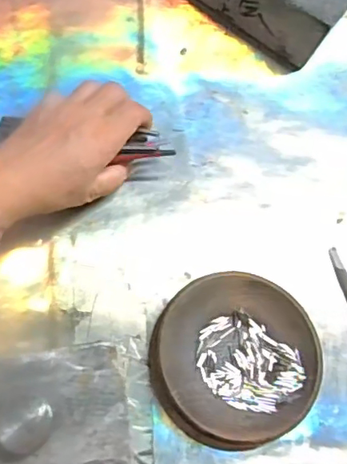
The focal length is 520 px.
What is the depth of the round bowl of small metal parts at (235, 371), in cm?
37.1
